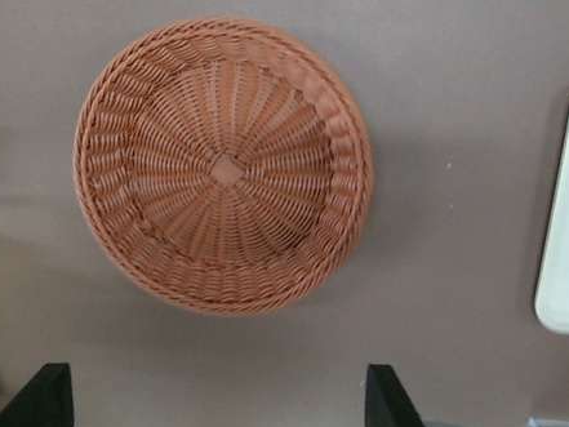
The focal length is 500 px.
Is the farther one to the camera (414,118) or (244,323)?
(244,323)

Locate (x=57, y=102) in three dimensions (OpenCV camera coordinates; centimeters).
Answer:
(-24.6, -12.0, 52.8)

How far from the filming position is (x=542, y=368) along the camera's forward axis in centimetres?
57.4

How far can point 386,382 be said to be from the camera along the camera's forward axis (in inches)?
5.27

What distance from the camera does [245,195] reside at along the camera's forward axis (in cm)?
52.4

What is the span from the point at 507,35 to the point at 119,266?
44.3 centimetres

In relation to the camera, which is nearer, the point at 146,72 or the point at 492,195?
the point at 146,72

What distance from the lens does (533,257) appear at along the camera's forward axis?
0.537 metres

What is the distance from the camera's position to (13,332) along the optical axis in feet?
2.037

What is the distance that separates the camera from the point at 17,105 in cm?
53.2

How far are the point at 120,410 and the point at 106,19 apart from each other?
47.8 centimetres

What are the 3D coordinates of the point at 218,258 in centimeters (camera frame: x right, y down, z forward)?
(-7.3, 5.0, 55.2)

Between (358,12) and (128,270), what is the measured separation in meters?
0.345

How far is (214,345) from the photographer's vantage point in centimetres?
60.1

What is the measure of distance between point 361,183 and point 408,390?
27.9cm

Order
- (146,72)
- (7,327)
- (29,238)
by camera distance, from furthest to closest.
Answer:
(7,327)
(29,238)
(146,72)

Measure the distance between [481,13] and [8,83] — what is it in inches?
19.20

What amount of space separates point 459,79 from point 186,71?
26.8 centimetres

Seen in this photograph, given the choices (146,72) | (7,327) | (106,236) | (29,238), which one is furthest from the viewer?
(7,327)

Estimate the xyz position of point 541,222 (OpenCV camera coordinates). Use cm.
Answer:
(26.3, 0.9, 52.5)

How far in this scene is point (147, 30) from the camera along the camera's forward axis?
19.60 inches

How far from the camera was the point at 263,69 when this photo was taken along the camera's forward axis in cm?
49.0

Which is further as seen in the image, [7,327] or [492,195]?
[7,327]
